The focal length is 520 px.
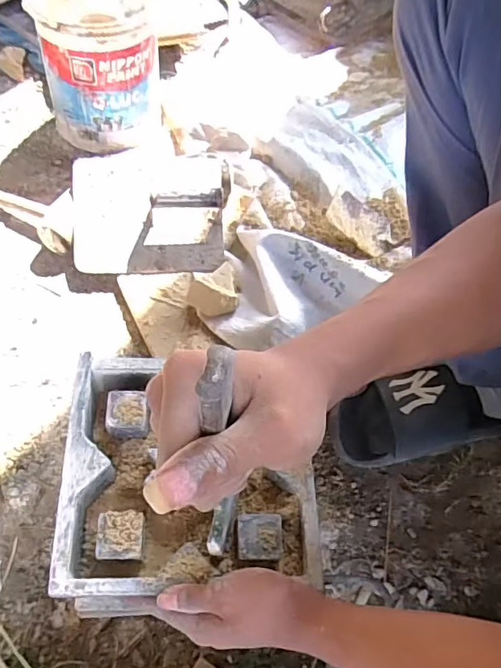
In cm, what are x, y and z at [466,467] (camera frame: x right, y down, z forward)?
(25.3, 16.7, 62.0)

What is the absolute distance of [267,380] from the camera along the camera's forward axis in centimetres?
23.8

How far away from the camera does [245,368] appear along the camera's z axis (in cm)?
23.9

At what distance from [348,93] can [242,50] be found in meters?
0.225

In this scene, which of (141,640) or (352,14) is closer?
(141,640)

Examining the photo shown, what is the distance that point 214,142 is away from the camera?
2.947 feet

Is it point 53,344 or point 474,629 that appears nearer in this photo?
point 474,629

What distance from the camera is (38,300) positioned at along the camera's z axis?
0.711 metres

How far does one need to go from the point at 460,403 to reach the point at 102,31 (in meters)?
0.664

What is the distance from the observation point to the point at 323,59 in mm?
1103

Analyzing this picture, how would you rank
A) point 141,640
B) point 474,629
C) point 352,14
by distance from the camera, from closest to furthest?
point 474,629 → point 141,640 → point 352,14

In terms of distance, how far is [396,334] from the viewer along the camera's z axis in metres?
0.302

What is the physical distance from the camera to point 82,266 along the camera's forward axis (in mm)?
714

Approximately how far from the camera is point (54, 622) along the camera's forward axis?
491 mm

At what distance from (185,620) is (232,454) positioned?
252 millimetres

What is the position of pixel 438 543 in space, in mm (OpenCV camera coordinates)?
(209, 242, 574)

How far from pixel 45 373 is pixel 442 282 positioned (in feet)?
1.673

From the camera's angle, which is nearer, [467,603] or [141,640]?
[141,640]

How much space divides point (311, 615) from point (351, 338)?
0.684 feet

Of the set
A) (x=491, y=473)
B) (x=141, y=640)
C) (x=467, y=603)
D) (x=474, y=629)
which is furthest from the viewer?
(x=491, y=473)

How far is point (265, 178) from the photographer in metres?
0.888

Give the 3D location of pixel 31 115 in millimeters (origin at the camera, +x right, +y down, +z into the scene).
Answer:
(-382, -363, 925)

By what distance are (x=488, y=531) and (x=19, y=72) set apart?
1042 mm
